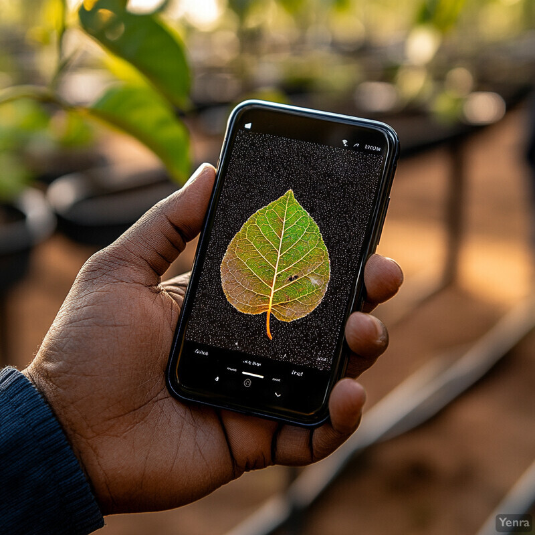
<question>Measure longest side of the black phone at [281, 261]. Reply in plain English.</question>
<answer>The length of the black phone at [281, 261] is about 14.0 centimetres.</answer>
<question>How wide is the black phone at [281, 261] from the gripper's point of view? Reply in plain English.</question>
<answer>The physical width of the black phone at [281, 261] comes out to 7.6 centimetres.</answer>
